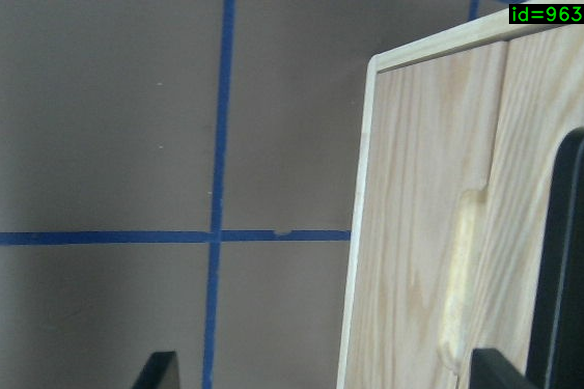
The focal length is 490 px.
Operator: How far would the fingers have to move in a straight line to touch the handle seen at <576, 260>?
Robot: It's 13 cm.
